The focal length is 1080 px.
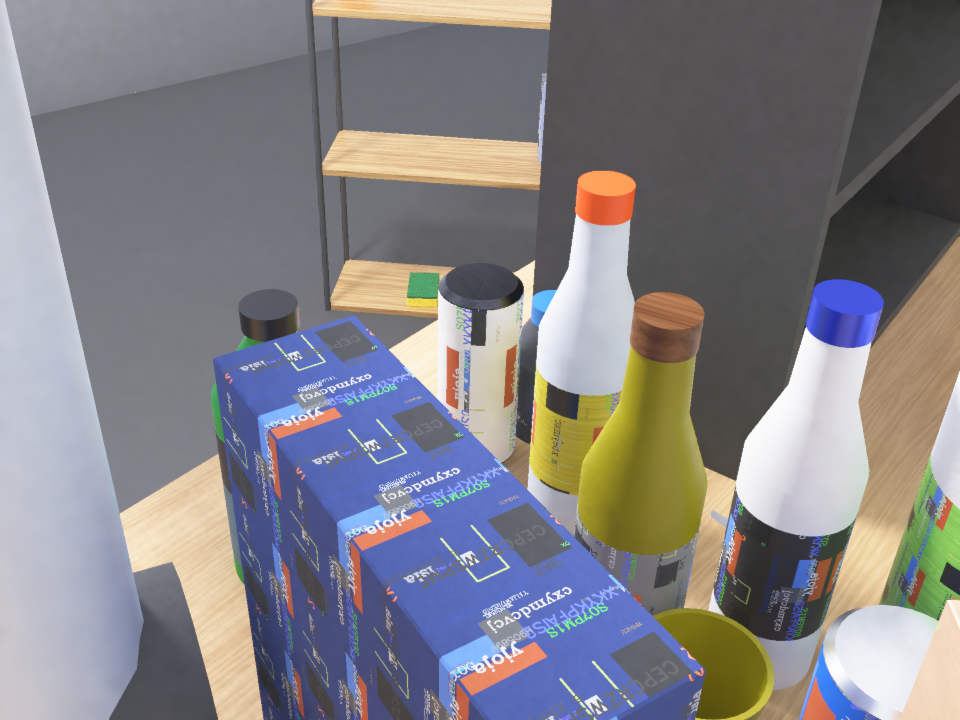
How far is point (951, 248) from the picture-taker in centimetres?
99.8

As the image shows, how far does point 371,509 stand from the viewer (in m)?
0.314

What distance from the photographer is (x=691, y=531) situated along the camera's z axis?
1.661 ft

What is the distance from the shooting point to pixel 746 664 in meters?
0.516

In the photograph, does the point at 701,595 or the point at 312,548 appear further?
the point at 701,595

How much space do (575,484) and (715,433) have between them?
0.125 m

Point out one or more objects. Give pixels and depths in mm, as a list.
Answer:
- can (481, 351): 663 mm

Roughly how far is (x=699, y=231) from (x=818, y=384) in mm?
188

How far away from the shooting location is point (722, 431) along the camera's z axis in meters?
0.709

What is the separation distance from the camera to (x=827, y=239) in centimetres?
97.7

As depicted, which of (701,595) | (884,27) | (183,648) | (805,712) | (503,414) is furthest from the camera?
(884,27)

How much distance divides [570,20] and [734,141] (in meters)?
0.122

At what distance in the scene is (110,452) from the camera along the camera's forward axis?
5.539 feet

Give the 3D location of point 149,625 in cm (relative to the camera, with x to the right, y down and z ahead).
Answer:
(-12.1, 9.7, 39.4)

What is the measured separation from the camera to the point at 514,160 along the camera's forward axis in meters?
1.933

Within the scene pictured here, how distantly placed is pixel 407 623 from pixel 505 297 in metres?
0.385

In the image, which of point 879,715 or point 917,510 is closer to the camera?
point 879,715

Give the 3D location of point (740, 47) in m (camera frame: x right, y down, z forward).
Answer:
(0.141, -0.169, 0.581)
